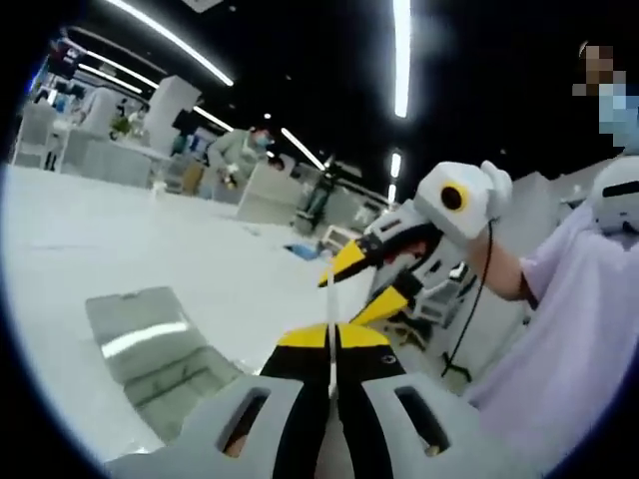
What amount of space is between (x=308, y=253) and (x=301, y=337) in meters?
1.012

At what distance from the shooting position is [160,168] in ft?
6.663

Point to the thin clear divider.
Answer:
(332, 299)

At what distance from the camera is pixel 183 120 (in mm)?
2618

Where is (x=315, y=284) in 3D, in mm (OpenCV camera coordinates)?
(-50, 205, 809)

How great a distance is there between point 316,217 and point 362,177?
164.31 inches

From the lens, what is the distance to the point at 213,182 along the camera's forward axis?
1385 mm

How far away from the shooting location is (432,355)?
2.126 m

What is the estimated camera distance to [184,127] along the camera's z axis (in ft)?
8.887

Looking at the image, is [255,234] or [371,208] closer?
[255,234]

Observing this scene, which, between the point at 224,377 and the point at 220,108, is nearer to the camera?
the point at 224,377

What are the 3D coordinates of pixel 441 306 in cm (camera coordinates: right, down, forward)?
(130.5, 85.7, 207.6)

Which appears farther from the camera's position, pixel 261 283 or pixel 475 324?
pixel 475 324

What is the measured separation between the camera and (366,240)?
194 millimetres

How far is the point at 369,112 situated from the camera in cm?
318.2

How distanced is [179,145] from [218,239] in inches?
127.89

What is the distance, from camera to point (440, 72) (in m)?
1.596

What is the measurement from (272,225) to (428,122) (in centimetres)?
276.9
